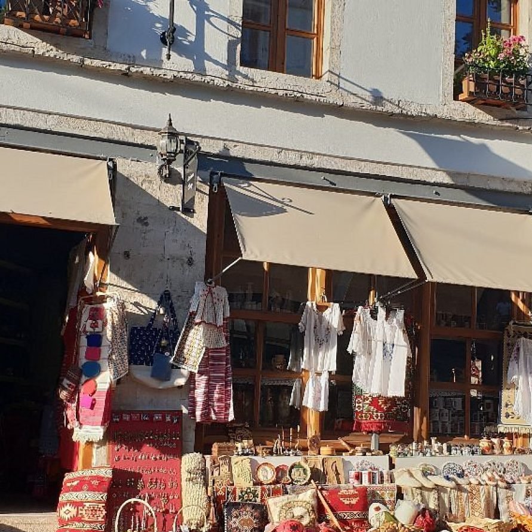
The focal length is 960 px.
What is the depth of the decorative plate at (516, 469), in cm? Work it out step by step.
Opposite edges: (515, 459), (515, 479)
Real size ≈ 21.0 cm
Size in pixels = 479 − 459 = 20 px
Distance from the camera = focal length × real size / size in pixels = 960 × 21.0 / 20 = 1008.0 cm
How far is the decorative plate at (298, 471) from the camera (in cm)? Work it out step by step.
Opposite edges: (299, 460), (299, 485)
Real size ≈ 23.3 cm
Size in pixels = 485 − 460 = 25 px
Distance from the camera = focal length × real size / size in pixels = 960 × 23.3 / 25 = 894.7 cm
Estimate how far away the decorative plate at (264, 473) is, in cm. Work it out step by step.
Opposite edges: (266, 462), (266, 485)
Real size ≈ 21.2 cm
Size in pixels = 485 − 462 = 23 px
Distance from the camera = focal length × real size / size in pixels = 960 × 21.2 / 23 = 884.9 cm
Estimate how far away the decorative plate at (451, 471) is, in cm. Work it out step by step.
Opposite edges: (441, 471), (464, 471)
Real size ≈ 23.7 cm
Size in pixels = 464 − 441 = 23 px
Distance from the camera = focal length × real size / size in pixels = 960 × 23.7 / 23 = 989.2 cm
